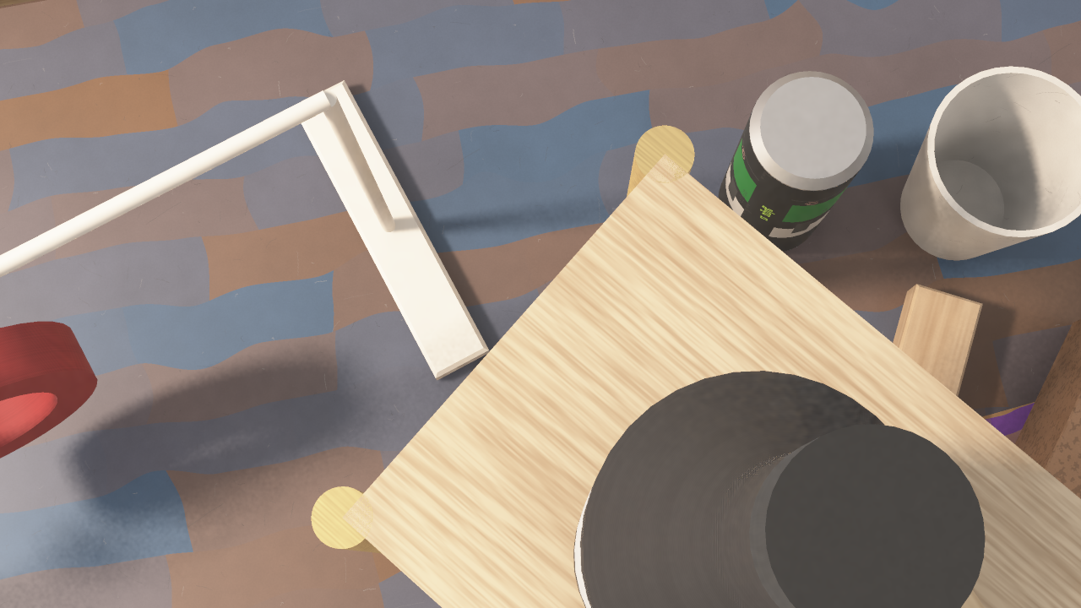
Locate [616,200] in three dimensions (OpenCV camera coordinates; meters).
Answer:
(0.039, -0.053, 0.762)

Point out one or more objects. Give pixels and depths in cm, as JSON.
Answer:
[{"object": "cup", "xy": [996, 165], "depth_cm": 74.7}]

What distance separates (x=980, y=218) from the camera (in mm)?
754

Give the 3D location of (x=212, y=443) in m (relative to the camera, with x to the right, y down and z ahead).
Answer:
(-0.164, 0.070, 0.742)

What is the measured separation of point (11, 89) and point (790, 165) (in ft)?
1.36

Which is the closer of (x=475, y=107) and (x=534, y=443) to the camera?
(x=534, y=443)

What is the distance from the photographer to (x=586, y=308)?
51.4 cm

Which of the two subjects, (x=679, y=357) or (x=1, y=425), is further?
(x=1, y=425)

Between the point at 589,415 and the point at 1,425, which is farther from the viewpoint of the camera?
the point at 1,425

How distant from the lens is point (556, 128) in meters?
0.77

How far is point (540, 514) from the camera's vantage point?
19.75 inches

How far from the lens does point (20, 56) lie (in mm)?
779

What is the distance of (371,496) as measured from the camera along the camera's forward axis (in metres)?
0.50

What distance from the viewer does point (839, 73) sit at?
0.77 metres

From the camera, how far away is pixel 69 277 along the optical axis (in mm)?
758

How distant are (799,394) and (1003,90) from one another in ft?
1.39

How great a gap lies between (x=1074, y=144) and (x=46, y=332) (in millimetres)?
462

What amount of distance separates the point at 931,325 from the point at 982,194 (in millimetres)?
81
